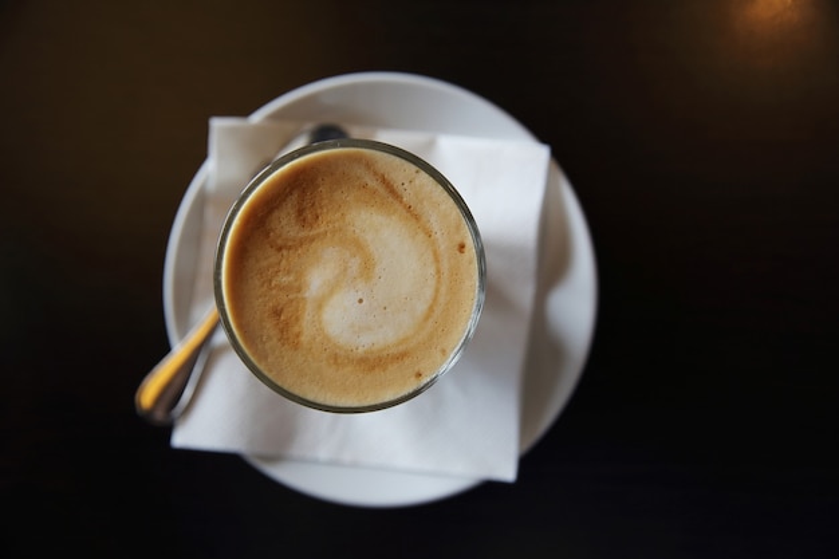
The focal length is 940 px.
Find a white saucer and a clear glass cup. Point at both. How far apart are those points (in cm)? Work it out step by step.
White saucer: pixel (554, 278), depth ~ 32.6 cm
Clear glass cup: pixel (349, 275), depth ~ 29.8 cm
Difference in the image plane ~ 6.9 cm
Depth difference = 32.6 - 29.8 = 2.8 cm
Total distance = sqrt(difference in the image plane**2 + depth difference**2) = sqrt(6.9**2 + 2.8**2) = 7.4 cm
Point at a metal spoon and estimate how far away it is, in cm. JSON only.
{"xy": [196, 345], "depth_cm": 32.1}
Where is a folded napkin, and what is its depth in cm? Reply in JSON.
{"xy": [448, 405], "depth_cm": 31.7}
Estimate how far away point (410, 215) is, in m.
0.297
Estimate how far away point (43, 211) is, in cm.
36.3
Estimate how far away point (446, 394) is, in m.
0.317
